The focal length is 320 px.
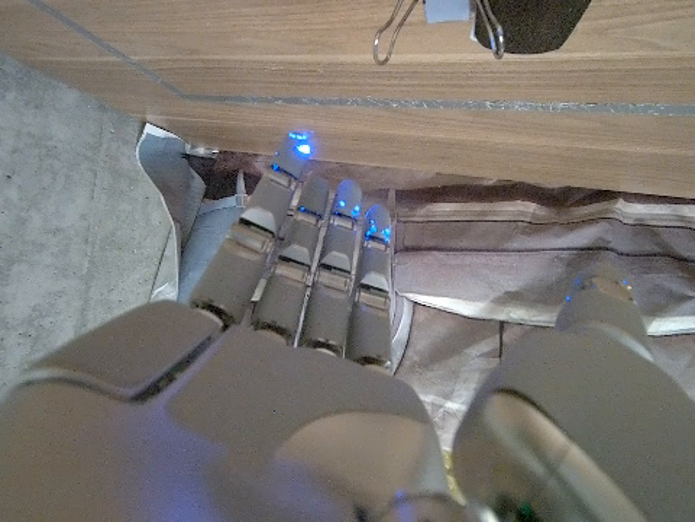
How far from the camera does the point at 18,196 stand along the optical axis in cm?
50.6

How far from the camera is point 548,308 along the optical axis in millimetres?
510

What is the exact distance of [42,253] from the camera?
1.788 ft

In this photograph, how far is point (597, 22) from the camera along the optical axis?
0.685 feet

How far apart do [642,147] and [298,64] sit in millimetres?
379

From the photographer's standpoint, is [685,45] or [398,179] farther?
[398,179]

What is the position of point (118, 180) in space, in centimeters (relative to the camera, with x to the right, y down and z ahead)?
(-44.7, -14.4, 64.0)

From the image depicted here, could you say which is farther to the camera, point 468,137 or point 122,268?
point 122,268

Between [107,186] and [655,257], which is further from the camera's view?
[107,186]

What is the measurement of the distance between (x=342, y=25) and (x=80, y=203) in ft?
1.90

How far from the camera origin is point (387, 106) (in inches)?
15.00

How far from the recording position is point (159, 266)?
751 mm

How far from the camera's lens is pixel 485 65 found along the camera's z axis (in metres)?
0.27

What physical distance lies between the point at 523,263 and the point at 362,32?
1.390 feet

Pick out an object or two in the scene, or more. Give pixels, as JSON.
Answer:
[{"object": "paper clamp", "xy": [440, 18]}]

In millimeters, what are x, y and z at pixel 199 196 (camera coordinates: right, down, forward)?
(-346, -138, 763)

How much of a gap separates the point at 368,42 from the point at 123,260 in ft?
2.12

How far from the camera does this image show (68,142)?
556mm
